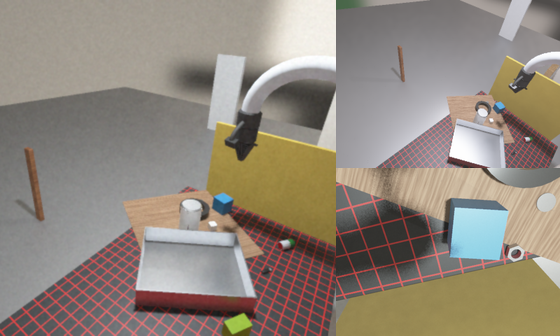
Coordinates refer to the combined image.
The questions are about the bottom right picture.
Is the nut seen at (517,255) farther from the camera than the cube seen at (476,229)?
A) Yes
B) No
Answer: A
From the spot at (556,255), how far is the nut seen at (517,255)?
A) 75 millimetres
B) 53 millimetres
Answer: B
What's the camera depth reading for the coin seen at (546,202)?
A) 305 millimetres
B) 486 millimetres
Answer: A
